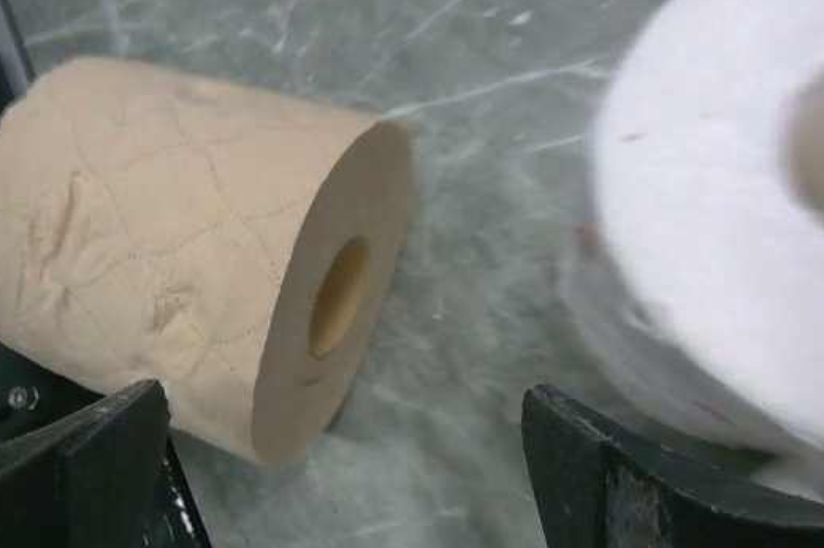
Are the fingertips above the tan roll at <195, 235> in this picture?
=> No
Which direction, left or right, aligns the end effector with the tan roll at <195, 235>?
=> Left
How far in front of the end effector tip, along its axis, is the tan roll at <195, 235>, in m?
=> ~0.037 m
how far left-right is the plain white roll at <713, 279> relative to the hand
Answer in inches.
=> 2.6 in to the right
